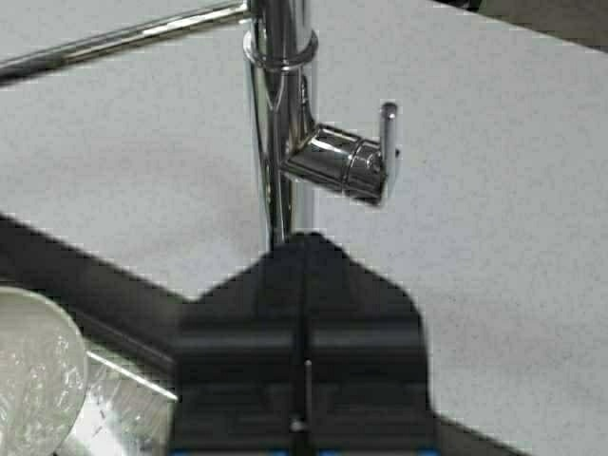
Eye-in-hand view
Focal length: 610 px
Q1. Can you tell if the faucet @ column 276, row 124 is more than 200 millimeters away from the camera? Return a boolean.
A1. true

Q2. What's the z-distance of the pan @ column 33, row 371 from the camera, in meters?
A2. 0.486 meters

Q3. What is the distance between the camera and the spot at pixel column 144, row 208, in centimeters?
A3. 55.9 centimeters

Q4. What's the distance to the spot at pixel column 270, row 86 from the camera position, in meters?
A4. 0.310 meters

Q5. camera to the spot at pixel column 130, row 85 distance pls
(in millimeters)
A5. 643 millimeters

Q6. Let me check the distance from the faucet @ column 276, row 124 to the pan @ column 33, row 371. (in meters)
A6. 0.310 meters

